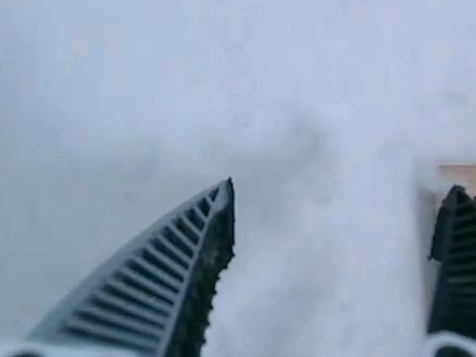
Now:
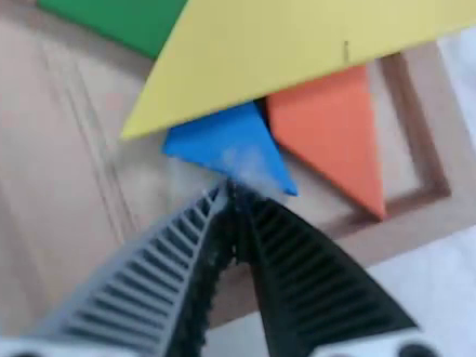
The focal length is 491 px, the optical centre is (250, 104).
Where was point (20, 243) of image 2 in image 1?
out of view
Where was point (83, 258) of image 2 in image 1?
out of view
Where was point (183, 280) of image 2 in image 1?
on the gripper
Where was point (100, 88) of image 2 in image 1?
out of view
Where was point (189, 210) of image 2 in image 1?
on the gripper
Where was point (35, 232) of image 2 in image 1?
out of view
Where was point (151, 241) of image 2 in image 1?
on the gripper
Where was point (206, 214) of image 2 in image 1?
on the gripper
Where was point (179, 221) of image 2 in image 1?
on the gripper
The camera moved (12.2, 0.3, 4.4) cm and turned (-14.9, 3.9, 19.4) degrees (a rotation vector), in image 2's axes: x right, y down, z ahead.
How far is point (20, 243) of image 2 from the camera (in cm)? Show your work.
Match in image 1: out of view, so can't triangulate
Depth by eye ≈ 11.1 cm
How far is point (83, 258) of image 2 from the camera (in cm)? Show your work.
Match in image 1: out of view, so can't triangulate
Depth by eye ≈ 11.2 cm
